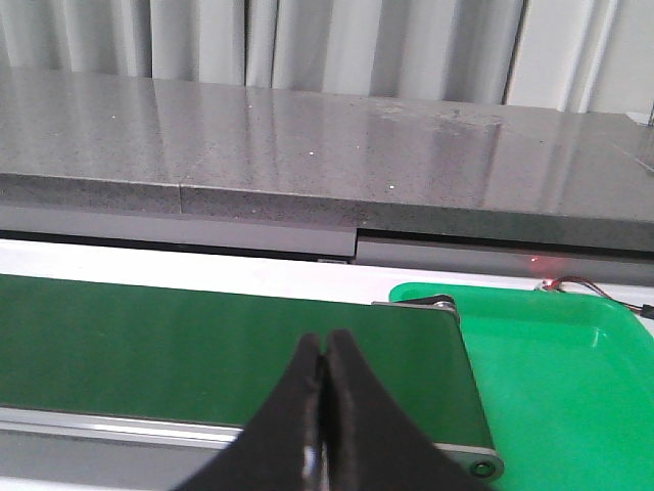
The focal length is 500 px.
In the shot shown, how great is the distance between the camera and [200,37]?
43.04 inches

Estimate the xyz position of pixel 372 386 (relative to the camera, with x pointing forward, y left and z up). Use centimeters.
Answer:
(8.7, -0.8, -2.6)

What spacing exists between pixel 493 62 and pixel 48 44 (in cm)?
99.7

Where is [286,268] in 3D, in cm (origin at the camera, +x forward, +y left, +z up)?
(63.4, 4.7, -4.4)

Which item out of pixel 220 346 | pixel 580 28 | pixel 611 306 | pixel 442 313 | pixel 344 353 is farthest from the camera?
pixel 580 28

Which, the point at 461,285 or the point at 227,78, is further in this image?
the point at 227,78

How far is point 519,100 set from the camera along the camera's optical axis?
3.791 feet

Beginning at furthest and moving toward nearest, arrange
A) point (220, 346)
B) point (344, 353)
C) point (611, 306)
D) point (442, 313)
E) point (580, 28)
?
1. point (580, 28)
2. point (611, 306)
3. point (442, 313)
4. point (220, 346)
5. point (344, 353)

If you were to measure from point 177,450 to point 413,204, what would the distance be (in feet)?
1.27

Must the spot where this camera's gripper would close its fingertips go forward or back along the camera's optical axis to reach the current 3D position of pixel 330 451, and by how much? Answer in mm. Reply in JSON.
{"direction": "back", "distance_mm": 26}

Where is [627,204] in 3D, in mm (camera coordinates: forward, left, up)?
(656, -393, 38)

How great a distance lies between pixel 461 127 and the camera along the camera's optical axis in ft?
3.14

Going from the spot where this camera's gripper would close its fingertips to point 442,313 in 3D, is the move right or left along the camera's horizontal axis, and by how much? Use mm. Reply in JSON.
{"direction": "right", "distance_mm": 103}

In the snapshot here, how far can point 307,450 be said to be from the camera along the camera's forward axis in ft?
0.23

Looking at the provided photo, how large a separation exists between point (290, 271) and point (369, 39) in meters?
0.64

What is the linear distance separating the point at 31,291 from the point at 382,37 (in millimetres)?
863

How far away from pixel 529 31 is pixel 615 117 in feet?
0.90

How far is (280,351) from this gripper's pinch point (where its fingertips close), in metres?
0.29

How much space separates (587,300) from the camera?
1.826 ft

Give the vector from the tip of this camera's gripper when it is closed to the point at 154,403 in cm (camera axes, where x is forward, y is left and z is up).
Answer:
(22.4, 11.6, -8.2)

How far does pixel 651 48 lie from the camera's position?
108.6 centimetres

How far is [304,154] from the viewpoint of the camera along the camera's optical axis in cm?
74.8

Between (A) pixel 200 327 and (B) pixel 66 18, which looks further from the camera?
(B) pixel 66 18

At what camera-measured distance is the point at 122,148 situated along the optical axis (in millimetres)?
716

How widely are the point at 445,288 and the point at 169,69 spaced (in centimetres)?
86.4

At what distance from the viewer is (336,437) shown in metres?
0.08

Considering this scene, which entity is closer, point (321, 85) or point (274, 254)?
point (274, 254)
